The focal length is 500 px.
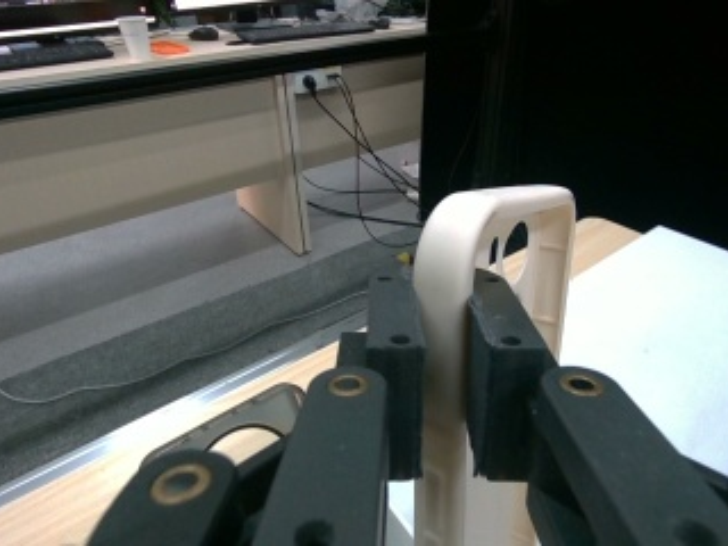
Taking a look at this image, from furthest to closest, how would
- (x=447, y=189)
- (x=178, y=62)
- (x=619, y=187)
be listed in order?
(x=447, y=189) > (x=619, y=187) > (x=178, y=62)

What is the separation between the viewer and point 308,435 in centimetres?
6.2

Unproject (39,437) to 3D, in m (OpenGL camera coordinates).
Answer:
(-0.814, -0.416, -1.285)

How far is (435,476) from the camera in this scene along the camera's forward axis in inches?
3.99

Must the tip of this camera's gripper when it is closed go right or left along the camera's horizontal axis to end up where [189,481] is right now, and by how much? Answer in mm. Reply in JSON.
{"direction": "left", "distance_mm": 37}

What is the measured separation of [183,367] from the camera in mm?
1453

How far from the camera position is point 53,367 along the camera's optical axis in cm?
149.0

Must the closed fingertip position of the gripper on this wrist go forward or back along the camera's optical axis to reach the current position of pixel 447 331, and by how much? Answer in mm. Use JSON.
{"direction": "back", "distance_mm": 20}

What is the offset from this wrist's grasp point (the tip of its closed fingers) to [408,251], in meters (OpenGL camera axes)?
(0.156, 0.091, -1.775)

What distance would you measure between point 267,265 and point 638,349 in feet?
5.076

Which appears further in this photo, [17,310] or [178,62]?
[17,310]

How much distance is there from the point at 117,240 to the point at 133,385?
0.921m

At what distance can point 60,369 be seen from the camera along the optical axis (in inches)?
58.34

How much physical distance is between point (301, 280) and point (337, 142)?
509 mm

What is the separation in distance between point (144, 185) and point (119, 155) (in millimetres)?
109

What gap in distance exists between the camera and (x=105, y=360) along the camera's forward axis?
1.498 metres

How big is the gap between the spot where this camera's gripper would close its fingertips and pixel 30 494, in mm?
428

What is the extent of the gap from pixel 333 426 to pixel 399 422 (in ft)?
0.067

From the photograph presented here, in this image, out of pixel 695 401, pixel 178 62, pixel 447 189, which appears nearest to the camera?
pixel 695 401

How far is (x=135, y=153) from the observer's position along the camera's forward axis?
144.9 centimetres

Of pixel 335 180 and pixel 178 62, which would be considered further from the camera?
pixel 335 180

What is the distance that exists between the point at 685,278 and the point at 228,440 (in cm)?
53.2

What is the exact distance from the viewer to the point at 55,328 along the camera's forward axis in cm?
163.8

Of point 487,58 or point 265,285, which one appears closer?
point 487,58

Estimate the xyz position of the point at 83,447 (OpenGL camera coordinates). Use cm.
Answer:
(-68.5, -42.6, -124.3)

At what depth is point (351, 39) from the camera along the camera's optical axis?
1266mm

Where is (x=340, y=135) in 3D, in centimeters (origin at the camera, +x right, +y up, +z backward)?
(-8.1, 48.6, -175.2)
